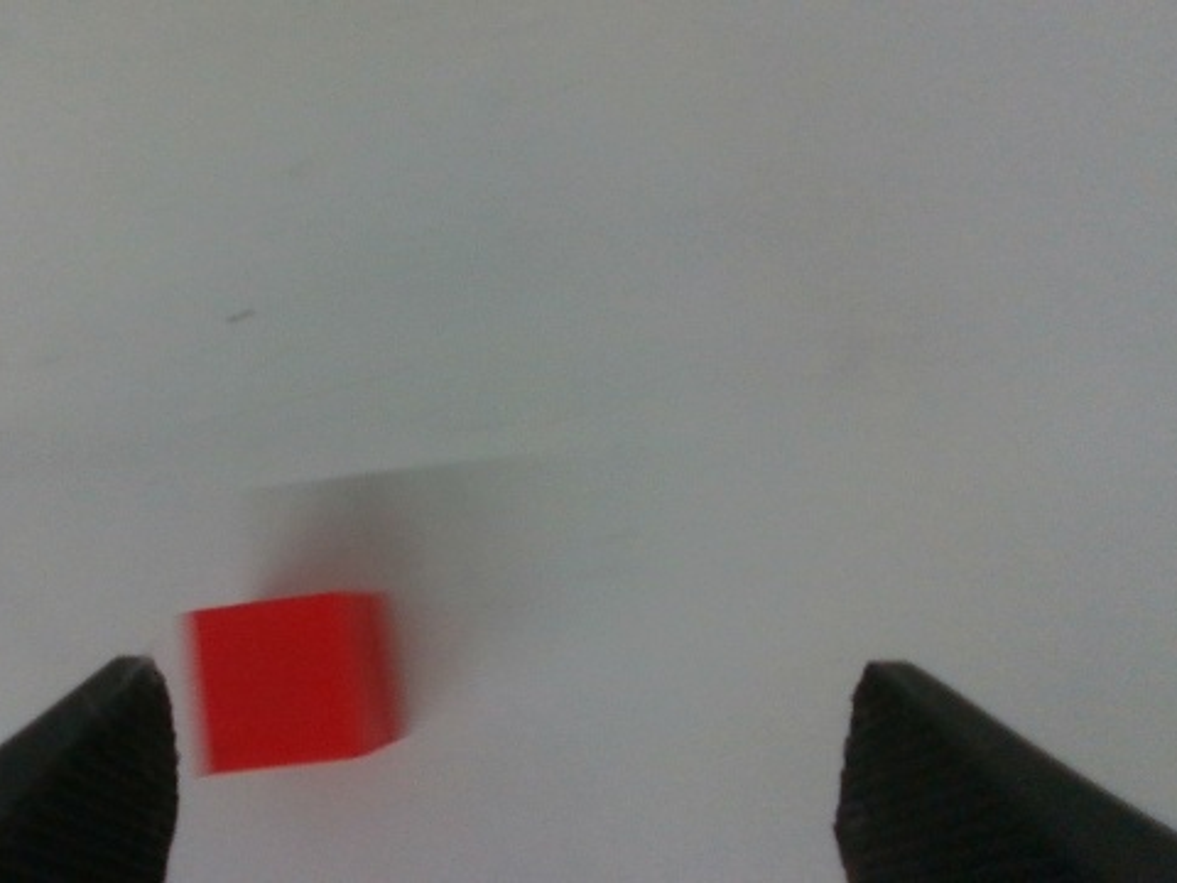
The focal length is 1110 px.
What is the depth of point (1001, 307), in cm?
35.6
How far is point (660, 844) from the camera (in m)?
0.348
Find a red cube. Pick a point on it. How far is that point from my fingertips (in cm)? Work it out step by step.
Where the fingertips would meet: at (501, 745), depth ≈ 11.9 cm
Red cube: at (297, 707), depth ≈ 32.5 cm
Forward = object depth − fingertip depth = 32.5 − 11.9 = 20.6 cm
Right of the fingertips ≈ -4.7 cm
Down from the fingertips ≈ 4.5 cm
Total distance = √(forward² + right² + down²) = √(20.6² + (-4.7)² + 4.5²) = 21.6 cm
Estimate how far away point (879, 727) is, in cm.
10.8
